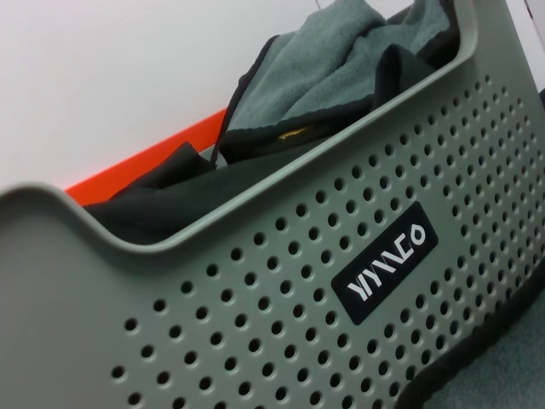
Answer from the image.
The surface at (x=133, y=251) has a depth from the camera of 15.4 centimetres.
In this photo, of the surface at (x=287, y=295) and the surface at (x=468, y=377), the more distant one is the surface at (x=468, y=377).
As the crow flies, the surface at (x=21, y=31) to the surface at (x=133, y=251) is 30.8 centimetres.
A string stretched from the surface at (x=453, y=257) to the surface at (x=468, y=377) would measure 4.9 centimetres.
The segment joining the surface at (x=47, y=324) and the surface at (x=308, y=37) has a length of 26.3 centimetres.
